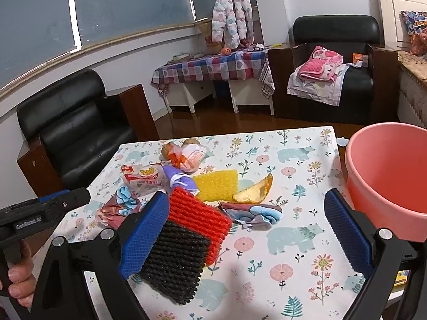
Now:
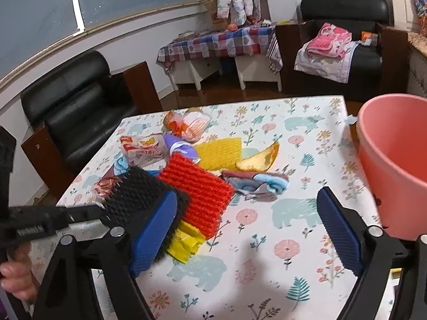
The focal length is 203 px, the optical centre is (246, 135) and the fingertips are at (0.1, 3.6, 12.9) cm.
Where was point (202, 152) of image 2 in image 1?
[201, 183]
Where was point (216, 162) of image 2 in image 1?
[214, 194]
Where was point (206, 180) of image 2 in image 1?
[206, 213]
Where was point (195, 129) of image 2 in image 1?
[193, 160]
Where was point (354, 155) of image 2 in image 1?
[342, 185]
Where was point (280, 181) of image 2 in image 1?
[273, 212]
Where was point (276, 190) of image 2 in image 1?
[270, 221]
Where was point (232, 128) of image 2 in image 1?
[227, 159]
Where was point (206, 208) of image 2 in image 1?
[206, 237]
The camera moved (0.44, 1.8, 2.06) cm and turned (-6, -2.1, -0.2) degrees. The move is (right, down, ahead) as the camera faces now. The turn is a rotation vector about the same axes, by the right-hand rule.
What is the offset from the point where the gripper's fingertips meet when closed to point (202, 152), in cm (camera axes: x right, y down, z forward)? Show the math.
Same point in image 1: (201, 183)
Lens distortion: small
With the camera's turn undone = (201, 183) rotated by (6, 2.1, 0.2) degrees = (209, 161)
Shift in y = 161 - 152 = 9 px, too small to triangulate
Depth by eye ≈ 29.1 cm
Right of the camera = (x - centre x) * depth / focal length = (202 - 246) * 29.1 / 203 = -6.3 cm
Down from the camera = (y - centre y) * depth / focal length = (152 - 135) * 29.1 / 203 = 2.4 cm
From the fingertips = (right, down, depth) - fingertips = (-6.3, 2.4, 29.1) - (0.1, 3.6, 12.9) = (-6.4, -1.2, 16.2) cm
If I closed now, would that point be between the fingertips? no
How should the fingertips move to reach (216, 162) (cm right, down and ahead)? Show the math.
Same point in image 1: (214, 194)
Lens distortion: small
With the camera's turn undone = (214, 194) rotated by (6, 2.1, 0.2) degrees = (222, 171)
Shift in y = 171 - 162 = 9 px, too small to triangulate
Depth by eye ≈ 27.0 cm
Right of the camera ≈ -4.1 cm
Down from the camera ≈ 3.7 cm
From the fingertips = (right, down, depth) - fingertips = (-4.1, 3.7, 27.0) - (0.1, 3.6, 12.9) = (-4.2, 0.1, 14.1) cm
If I closed now, would that point be between the fingertips? no
